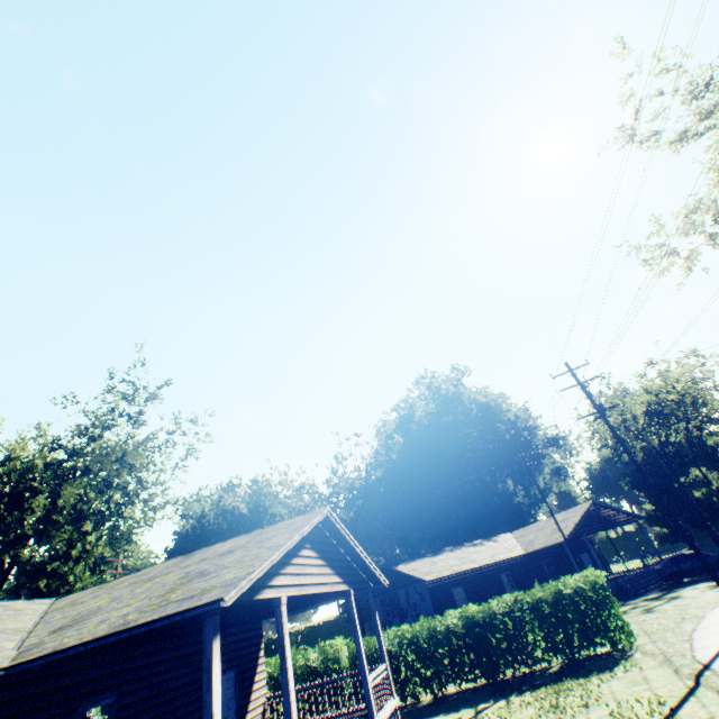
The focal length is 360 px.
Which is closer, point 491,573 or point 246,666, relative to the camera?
point 246,666

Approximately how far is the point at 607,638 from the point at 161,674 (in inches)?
649

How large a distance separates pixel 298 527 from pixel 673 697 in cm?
1087

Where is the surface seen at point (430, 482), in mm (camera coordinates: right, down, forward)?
(9606, 16564, 48406)

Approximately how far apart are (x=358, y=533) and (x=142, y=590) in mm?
66833

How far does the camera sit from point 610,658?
45.8ft

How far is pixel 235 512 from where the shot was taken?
57.6 meters

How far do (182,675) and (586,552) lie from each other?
1449 inches

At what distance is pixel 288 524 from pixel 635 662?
530 inches

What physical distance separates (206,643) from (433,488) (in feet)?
148

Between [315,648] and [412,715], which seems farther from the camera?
[315,648]

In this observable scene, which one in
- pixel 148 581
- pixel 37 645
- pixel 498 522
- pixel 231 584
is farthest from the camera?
pixel 498 522

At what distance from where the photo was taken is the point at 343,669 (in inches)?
662

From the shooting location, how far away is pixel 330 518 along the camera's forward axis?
462 inches

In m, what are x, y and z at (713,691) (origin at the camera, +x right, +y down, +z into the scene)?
(8.97, 8.40, 9.09)

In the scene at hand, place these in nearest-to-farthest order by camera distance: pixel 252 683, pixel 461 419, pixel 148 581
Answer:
1. pixel 148 581
2. pixel 252 683
3. pixel 461 419

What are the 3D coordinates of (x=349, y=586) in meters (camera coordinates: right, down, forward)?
(-0.33, 7.91, 12.49)

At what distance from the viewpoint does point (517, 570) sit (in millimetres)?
30438

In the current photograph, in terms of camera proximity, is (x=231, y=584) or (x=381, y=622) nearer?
(x=231, y=584)

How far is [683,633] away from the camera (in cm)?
1402

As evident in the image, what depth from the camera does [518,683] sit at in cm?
1410

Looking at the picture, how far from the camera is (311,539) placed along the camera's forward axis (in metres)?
11.0

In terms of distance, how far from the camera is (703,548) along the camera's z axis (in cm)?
4312
